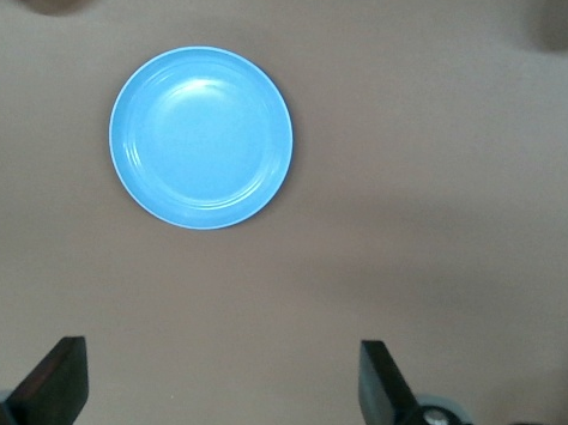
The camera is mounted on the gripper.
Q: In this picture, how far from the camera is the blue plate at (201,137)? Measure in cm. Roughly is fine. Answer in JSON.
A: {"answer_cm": 52}
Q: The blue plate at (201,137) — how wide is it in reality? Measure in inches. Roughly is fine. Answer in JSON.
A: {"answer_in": 8}
